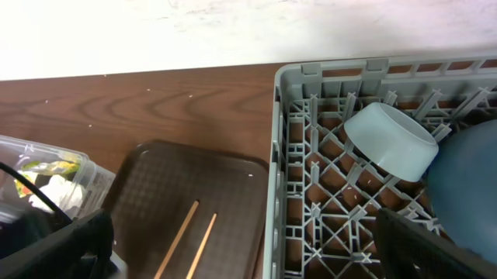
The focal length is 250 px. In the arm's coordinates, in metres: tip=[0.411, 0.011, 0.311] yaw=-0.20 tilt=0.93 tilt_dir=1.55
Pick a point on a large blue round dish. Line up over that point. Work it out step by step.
Large blue round dish: pixel (463, 167)
Spot straight below the gripper: (297, 258)
Offset right in the picture ≈ 0.203 m
Offset up in the picture ≈ 0.092 m
Picture right, in the arm's axes = (cos(yaw), sin(yaw)) = (cos(-0.20), sin(-0.20)) = (0.980, -0.199)
Picture up, in the arm's axes = (-sin(yaw), cos(yaw)) = (0.199, 0.980)
Move = offset right × picture right + offset up × picture up = 0.203 × (0.980, -0.199) + 0.092 × (0.199, 0.980) = (0.217, 0.050) m
Target = tip + move = (0.411, 0.011) + (0.217, 0.050) = (0.628, 0.061) m
Length of the move = √(0.217² + 0.050²) = 0.223 m
Lined up before moving (within 0.02 m)? 0.223 ≥ 0.02, so no
